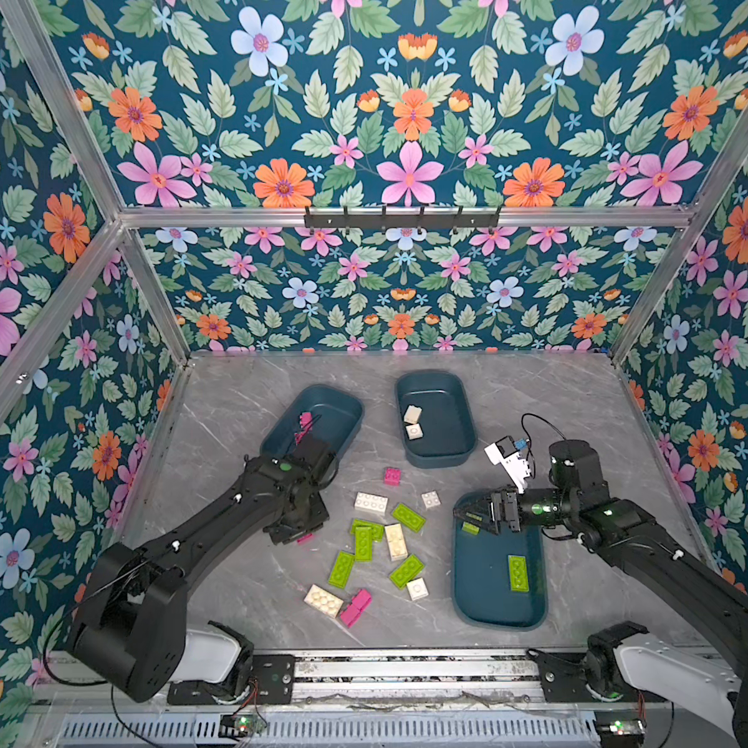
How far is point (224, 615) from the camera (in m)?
0.83
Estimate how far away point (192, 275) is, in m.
1.07
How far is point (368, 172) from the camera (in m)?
0.89
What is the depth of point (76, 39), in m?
0.72
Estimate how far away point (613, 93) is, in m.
0.78
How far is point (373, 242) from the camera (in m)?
1.01
